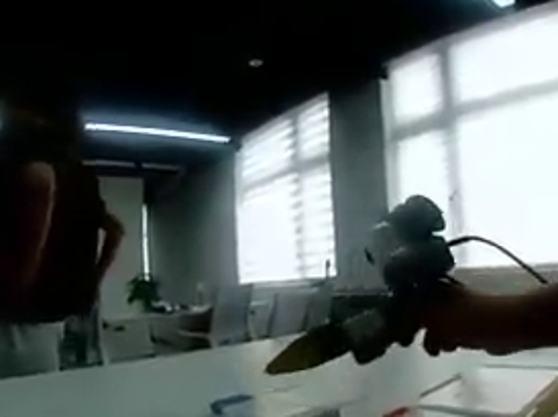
<question>Is pixel (367, 401) out past 0.86 feet from the camera? True or false?</question>
<answer>true</answer>
<question>Is pixel (400, 310) out past 0.8 feet from the camera? True or false?</question>
<answer>true</answer>
<question>Is pixel (389, 57) out past 20 feet from the camera? True or false?</question>
<answer>false</answer>
<question>Is pixel (225, 118) out past 8 feet from the camera? True or false?</question>
<answer>true</answer>
<question>Is pixel (135, 96) out past 8 feet from the camera? True or false?</question>
<answer>true</answer>
<question>Is pixel (161, 320) out past 9 feet from the camera? True or false?</question>
<answer>true</answer>
